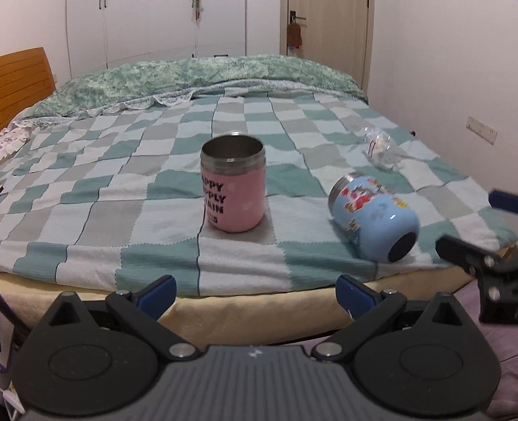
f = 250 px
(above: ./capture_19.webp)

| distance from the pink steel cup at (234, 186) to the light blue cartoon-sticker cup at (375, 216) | 16.1 centimeters |
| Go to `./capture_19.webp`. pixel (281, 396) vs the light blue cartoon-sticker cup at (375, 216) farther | the light blue cartoon-sticker cup at (375, 216) |
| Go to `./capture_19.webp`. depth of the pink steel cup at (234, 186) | 28.0 centimeters |
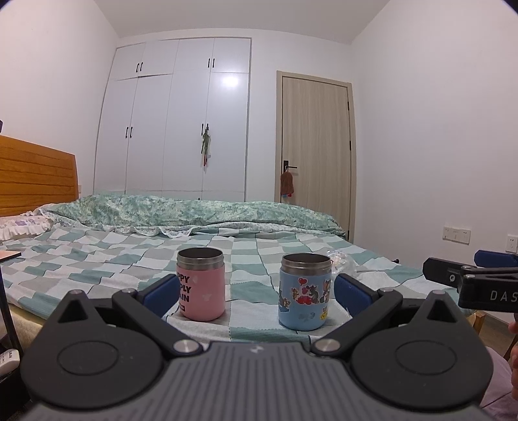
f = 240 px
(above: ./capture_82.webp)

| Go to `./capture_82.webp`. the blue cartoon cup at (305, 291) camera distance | 32.8 centimeters |
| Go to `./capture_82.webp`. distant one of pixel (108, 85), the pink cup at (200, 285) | pixel (108, 85) |
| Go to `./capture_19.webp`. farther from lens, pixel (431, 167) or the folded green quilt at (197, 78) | the folded green quilt at (197, 78) |
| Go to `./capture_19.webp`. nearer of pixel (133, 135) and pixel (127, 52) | pixel (133, 135) |
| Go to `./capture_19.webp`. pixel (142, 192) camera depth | 38.5 centimeters |
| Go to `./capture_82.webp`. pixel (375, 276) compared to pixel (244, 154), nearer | pixel (375, 276) |
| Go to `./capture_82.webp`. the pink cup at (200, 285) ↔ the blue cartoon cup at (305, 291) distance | 15.5 centimeters |
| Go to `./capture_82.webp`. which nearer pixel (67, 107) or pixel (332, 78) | pixel (67, 107) |
